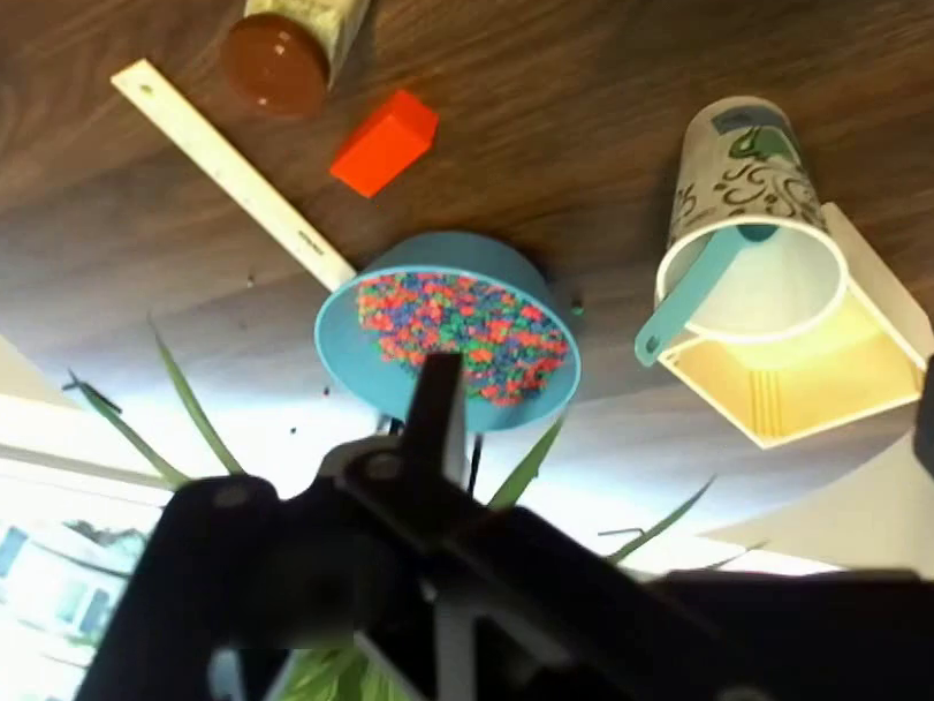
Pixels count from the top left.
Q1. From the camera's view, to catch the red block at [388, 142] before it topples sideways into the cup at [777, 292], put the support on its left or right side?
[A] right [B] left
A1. [A]

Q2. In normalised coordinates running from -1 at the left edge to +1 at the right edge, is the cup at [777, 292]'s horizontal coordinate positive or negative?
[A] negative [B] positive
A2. [B]

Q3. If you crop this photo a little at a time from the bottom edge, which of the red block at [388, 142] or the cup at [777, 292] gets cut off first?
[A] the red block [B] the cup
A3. [B]

